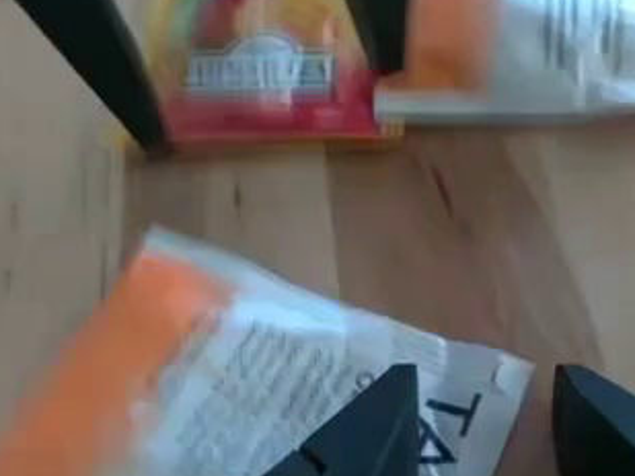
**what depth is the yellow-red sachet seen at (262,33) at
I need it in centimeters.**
15.7

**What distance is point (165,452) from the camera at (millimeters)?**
112

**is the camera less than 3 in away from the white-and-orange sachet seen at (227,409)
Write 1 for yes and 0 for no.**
0

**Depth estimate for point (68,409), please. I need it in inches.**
4.9

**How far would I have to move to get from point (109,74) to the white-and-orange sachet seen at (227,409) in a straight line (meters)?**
0.055

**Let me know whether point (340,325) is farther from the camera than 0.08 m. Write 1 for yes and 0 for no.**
1

